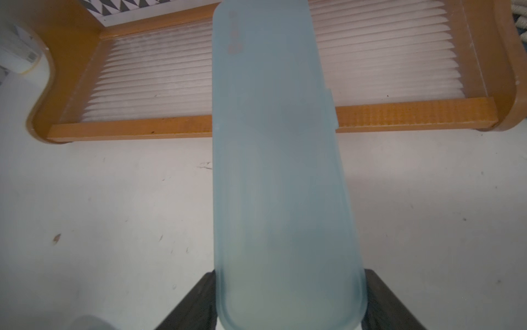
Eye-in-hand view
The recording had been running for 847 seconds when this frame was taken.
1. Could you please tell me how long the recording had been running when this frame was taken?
The recording had been running for 847 seconds.
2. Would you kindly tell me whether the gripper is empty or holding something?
The gripper is holding something.
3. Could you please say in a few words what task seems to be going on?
Moving a pale blue plastic item
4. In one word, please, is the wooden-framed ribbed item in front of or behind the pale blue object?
Behind
5. How far must the fingertips go to be at the spot at <143, 85>?
About 27.3 centimetres.
